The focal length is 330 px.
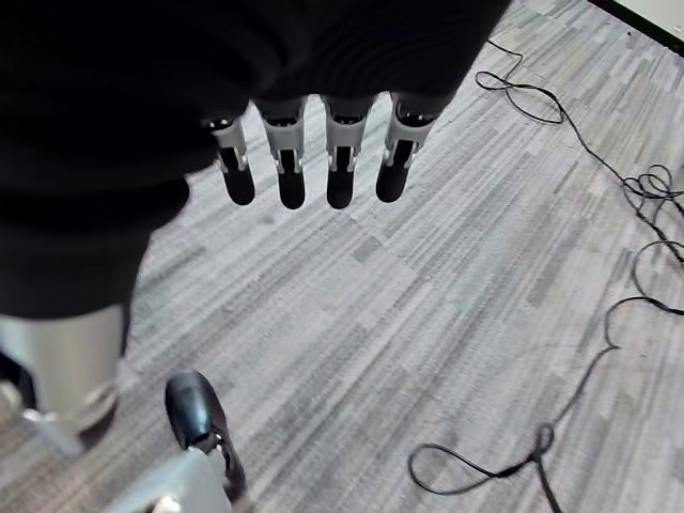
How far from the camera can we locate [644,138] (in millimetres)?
1182

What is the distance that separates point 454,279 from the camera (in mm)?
806

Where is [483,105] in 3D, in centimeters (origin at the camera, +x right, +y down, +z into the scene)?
(49.8, -57.0, 112.3)

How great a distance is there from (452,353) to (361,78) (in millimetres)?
709

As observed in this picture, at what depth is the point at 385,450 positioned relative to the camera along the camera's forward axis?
61.4cm

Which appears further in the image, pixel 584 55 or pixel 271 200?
pixel 584 55

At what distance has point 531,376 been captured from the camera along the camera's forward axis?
2.360 ft

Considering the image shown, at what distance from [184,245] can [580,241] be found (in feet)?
3.343

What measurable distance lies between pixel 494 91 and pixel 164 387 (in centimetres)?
133.0

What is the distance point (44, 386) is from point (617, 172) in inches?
56.72

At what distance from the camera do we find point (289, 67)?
8.5cm

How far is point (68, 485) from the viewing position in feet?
1.670

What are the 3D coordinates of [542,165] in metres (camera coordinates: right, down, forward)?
(0.639, -0.341, 1.034)

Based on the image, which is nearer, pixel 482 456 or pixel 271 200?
pixel 482 456

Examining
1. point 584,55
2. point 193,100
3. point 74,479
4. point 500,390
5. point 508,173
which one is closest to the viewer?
point 193,100

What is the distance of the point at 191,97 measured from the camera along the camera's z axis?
0.082 m

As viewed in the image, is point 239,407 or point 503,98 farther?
point 503,98

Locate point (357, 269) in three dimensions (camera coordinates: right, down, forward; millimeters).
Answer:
(53, -14, 772)

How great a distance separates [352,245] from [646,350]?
0.743 metres

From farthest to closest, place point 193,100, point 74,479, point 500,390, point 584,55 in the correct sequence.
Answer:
point 584,55 → point 500,390 → point 74,479 → point 193,100

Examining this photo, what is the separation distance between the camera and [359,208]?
851 millimetres

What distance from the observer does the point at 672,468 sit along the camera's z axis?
0.665 meters

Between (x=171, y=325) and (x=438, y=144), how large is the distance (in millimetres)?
870
